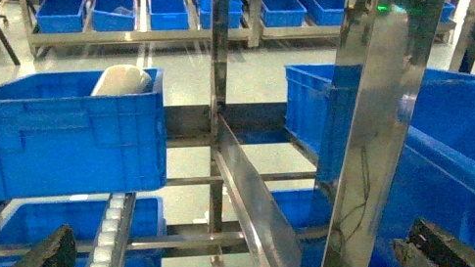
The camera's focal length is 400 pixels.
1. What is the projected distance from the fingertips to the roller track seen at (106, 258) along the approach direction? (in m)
0.291 m
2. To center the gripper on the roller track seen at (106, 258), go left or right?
Left
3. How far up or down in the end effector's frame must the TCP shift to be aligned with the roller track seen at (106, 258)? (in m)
Down by 0.304 m
